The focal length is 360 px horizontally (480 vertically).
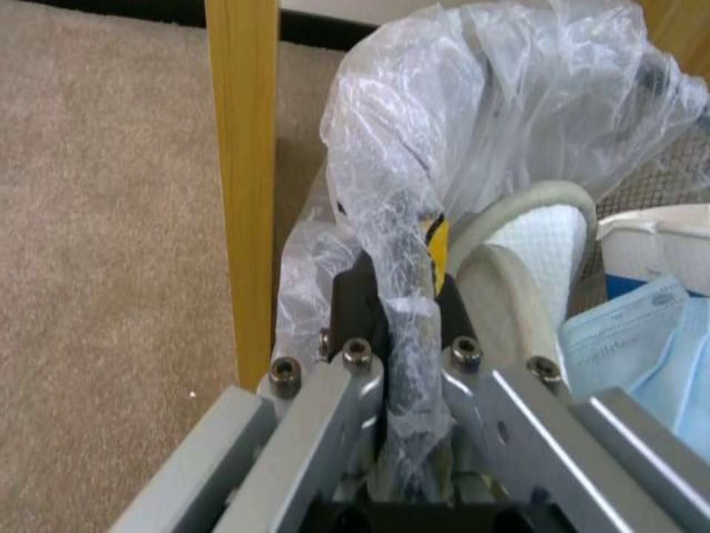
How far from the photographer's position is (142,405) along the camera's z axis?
0.344 metres

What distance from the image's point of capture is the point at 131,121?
20.36 inches

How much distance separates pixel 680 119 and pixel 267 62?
183 millimetres

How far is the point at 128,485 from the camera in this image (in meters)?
0.311

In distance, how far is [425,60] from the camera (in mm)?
121

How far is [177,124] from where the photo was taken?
0.532 m

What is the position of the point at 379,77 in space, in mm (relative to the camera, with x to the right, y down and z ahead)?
(8, -48, 120)

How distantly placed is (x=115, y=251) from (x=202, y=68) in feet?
1.019

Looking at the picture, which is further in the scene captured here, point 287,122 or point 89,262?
point 287,122

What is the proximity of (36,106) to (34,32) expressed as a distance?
151mm

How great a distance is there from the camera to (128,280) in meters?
0.400

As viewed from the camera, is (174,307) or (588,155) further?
(174,307)

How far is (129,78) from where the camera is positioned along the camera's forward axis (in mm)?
559

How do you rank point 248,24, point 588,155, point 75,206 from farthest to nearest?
point 75,206 > point 588,155 > point 248,24

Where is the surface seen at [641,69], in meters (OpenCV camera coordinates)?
(0.122, -0.064, 0.152)

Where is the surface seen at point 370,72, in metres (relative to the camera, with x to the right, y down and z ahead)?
(0.006, -0.050, 0.123)

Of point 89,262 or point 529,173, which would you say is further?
point 89,262

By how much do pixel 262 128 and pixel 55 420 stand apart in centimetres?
32.2

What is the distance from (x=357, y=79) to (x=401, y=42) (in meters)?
0.018

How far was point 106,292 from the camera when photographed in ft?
1.275

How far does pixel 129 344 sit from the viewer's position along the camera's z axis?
36.8 centimetres

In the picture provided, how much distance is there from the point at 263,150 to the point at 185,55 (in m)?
0.572

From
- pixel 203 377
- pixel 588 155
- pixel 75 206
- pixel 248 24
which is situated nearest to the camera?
pixel 248 24
